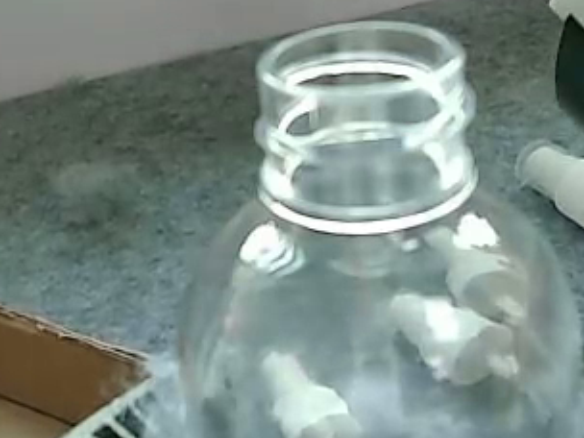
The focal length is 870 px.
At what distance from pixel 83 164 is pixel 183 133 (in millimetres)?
48

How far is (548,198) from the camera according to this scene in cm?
32.3

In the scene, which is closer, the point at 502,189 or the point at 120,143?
the point at 502,189

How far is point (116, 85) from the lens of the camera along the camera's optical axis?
1.458ft

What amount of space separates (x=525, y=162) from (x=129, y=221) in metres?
0.157

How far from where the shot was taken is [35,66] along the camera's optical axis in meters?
0.447

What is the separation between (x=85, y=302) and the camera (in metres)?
0.315

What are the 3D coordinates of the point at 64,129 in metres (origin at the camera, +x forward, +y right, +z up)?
(0.416, -0.110, 0.043)

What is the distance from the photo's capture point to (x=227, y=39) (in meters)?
0.459

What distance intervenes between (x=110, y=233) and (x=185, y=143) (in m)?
0.065

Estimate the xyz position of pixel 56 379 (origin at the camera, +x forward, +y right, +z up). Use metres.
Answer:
(0.254, -0.070, -0.048)

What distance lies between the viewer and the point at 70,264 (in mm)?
335

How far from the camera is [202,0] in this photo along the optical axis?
0.445 meters

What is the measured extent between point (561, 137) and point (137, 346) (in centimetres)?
18.8

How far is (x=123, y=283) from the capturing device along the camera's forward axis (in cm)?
32.1
